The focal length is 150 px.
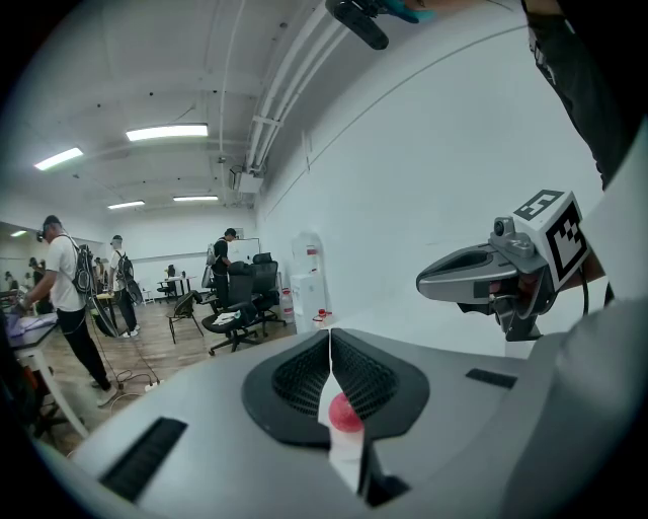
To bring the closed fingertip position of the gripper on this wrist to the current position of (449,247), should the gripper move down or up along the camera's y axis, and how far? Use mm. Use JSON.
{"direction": "up", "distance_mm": 97}

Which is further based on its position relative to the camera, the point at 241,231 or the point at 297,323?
the point at 241,231

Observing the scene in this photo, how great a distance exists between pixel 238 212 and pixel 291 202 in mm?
3480

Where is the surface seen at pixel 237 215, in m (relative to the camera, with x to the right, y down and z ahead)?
(-3.009, -1.394, 4.683)

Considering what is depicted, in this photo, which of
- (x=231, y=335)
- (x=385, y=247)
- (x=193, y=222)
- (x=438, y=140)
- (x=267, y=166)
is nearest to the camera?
(x=438, y=140)

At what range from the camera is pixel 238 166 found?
8.975 feet

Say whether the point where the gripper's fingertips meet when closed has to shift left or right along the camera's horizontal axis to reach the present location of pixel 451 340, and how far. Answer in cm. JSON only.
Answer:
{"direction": "right", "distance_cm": 56.4}

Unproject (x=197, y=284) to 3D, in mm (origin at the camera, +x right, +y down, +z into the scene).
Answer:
(-3805, 832, 3730)

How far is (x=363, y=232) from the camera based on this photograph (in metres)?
1.142

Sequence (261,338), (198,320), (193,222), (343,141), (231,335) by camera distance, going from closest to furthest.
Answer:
(343,141), (231,335), (261,338), (198,320), (193,222)

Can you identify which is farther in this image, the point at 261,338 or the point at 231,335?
the point at 261,338

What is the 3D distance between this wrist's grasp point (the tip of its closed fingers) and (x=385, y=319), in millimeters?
644

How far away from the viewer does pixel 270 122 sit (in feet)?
4.759

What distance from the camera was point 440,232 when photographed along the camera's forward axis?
68.0 cm

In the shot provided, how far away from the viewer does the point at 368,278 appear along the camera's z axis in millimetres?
1141

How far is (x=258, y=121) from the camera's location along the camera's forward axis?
138.3cm

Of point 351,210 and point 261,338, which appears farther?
point 261,338

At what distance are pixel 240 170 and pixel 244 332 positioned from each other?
3103 mm

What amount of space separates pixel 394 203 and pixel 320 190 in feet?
3.070

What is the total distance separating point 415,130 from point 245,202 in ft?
17.355

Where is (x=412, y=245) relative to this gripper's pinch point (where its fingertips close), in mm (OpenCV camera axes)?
(497, -115, 714)

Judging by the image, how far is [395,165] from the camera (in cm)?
84.8

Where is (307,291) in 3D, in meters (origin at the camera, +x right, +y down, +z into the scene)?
(-0.194, 0.363, 1.550)

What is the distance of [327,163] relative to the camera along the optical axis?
143.4 centimetres

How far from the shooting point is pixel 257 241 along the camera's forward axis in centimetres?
479.8

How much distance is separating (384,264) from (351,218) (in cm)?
47.1

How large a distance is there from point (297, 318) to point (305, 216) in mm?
1270
